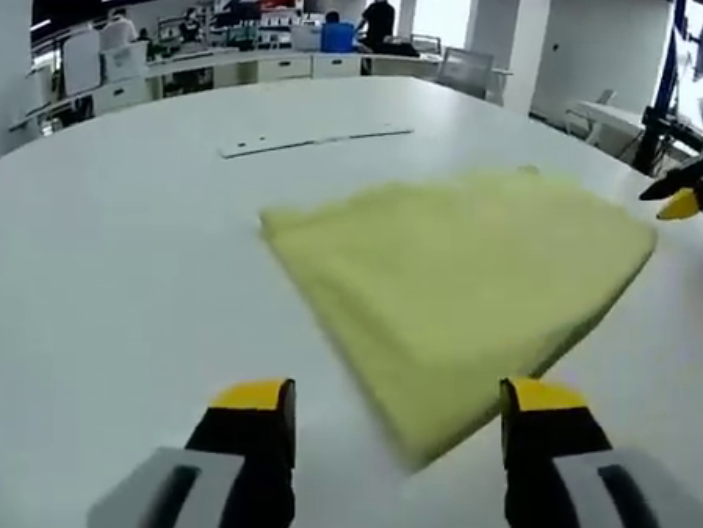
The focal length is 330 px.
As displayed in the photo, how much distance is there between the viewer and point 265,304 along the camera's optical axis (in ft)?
0.640

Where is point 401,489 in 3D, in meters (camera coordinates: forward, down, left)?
(0.113, 0.094, -0.017)

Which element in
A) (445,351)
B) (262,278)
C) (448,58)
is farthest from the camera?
(448,58)

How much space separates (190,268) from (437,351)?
0.566ft

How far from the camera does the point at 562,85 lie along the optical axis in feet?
12.266

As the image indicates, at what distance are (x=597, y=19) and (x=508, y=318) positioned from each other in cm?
553.7

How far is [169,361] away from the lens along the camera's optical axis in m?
0.157

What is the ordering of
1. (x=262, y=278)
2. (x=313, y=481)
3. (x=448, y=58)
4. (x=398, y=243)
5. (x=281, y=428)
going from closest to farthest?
(x=281, y=428) → (x=313, y=481) → (x=262, y=278) → (x=398, y=243) → (x=448, y=58)

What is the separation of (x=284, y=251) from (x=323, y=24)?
105.50 inches

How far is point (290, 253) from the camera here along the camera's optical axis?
0.232m

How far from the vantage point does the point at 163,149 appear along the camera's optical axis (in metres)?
0.409

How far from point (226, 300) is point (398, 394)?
0.383 feet

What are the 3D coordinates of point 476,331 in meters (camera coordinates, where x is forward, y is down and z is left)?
(0.179, 0.040, -0.072)

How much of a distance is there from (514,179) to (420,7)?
21.748 feet

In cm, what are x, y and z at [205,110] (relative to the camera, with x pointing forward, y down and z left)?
(58.6, -30.8, 31.2)

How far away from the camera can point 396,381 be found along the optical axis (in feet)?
0.508

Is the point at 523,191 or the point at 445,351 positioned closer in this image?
the point at 445,351

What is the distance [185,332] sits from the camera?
0.566ft

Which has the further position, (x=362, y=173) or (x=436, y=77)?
(x=436, y=77)

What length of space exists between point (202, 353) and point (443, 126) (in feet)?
1.730

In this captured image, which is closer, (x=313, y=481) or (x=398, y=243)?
(x=313, y=481)

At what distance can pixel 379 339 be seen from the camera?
0.572 ft

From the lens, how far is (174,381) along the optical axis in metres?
0.147
